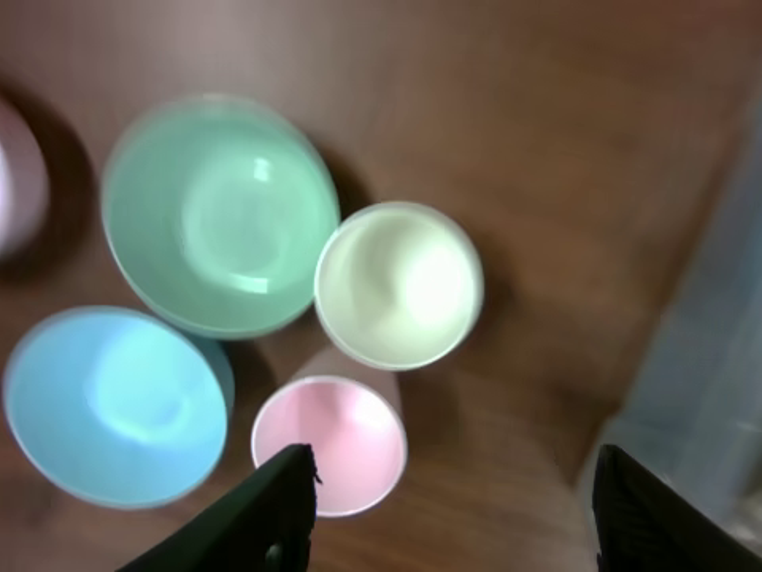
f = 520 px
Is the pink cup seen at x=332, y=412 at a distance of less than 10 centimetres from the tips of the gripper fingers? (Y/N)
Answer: N.
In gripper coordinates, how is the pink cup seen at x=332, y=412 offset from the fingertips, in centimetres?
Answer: 8.2 centimetres to the left; 15.0 centimetres down; 19.6 centimetres forward.
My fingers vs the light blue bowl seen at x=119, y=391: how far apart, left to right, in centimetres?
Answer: 22.1 centimetres to the left.
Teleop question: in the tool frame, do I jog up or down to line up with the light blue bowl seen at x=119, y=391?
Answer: Down.
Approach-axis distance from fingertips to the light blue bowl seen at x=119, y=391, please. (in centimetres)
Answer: 19.8 centimetres.
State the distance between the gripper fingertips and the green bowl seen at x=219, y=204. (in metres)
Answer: 0.274 metres.
